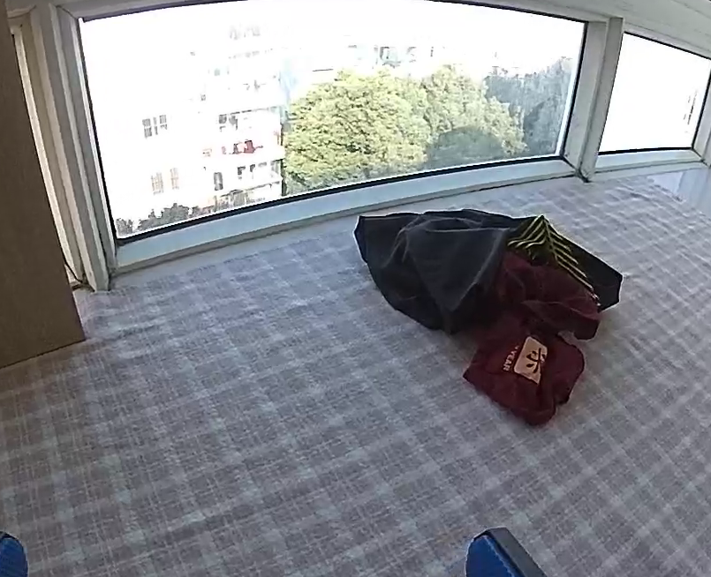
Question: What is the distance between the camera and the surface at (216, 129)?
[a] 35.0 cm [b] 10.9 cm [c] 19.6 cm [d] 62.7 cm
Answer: d

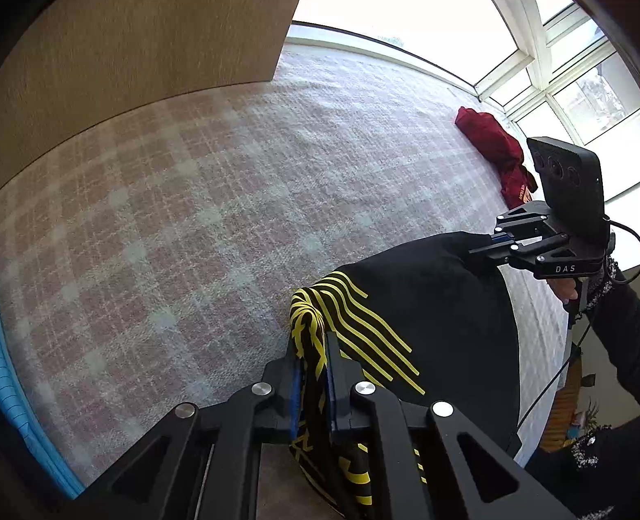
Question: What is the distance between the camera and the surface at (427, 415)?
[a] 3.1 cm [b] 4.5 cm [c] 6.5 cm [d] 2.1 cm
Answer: c

